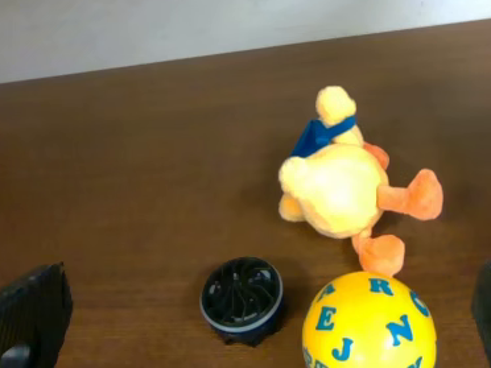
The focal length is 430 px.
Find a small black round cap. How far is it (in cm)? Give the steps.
Pixel: (242, 294)
Edges: (241, 257), (241, 343)
Apparent size = 343 - 257 = 86 px
Real size ≈ 5.2 cm
Depth = focal length * real size / apparent size = 430 * 5.2 / 86 = 26.0 cm
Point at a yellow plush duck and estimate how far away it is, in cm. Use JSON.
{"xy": [339, 181], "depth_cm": 28.7}
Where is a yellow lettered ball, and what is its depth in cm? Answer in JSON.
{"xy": [370, 325], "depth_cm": 20.6}
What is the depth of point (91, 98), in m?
0.580
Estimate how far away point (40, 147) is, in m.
0.495
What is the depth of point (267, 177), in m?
0.387
